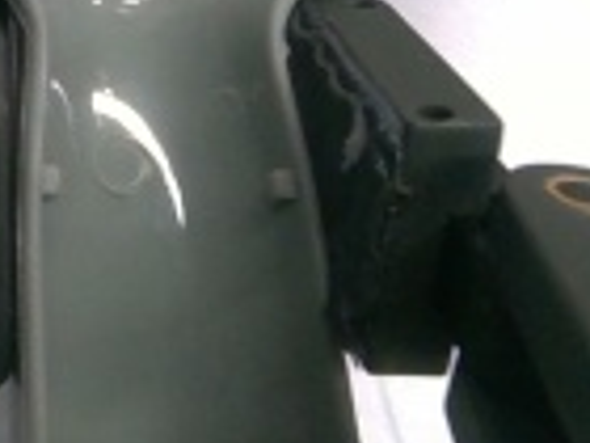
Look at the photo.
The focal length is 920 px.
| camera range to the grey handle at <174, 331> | 0.08 meters |
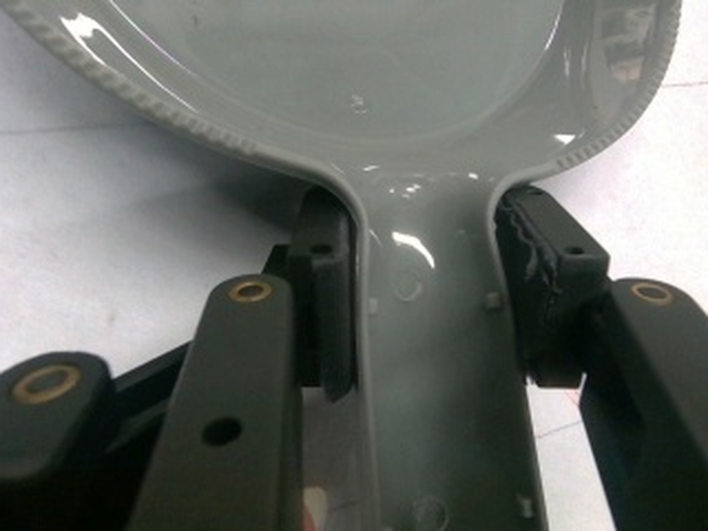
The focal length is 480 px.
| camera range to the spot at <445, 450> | 0.08 meters |
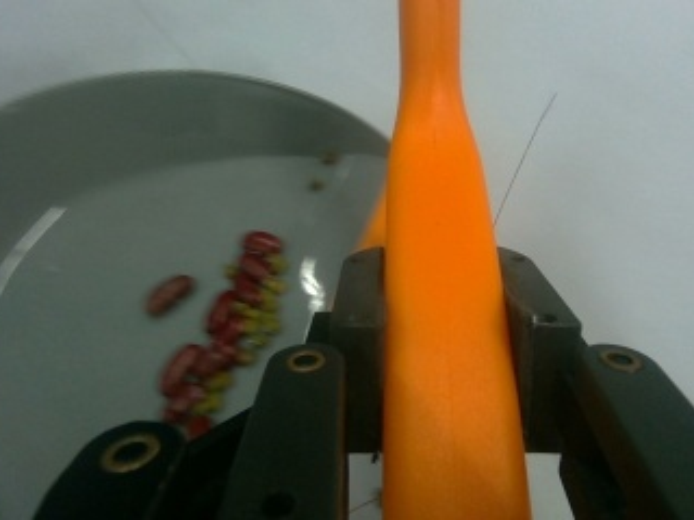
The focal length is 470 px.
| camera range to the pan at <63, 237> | 0.19 meters |
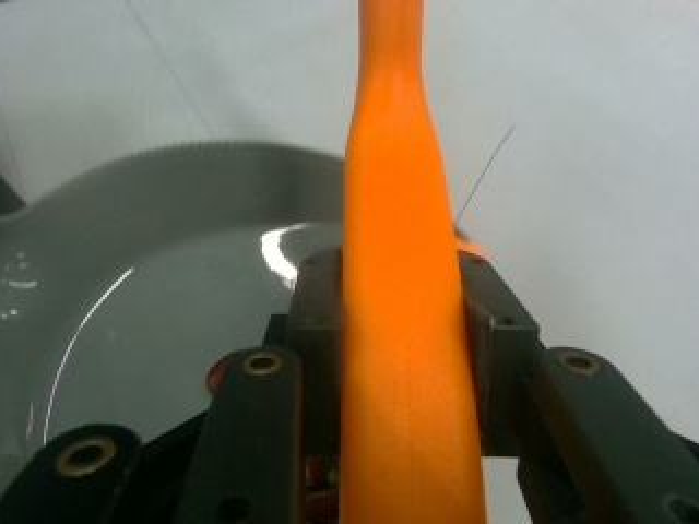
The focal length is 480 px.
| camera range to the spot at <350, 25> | 0.28 meters |
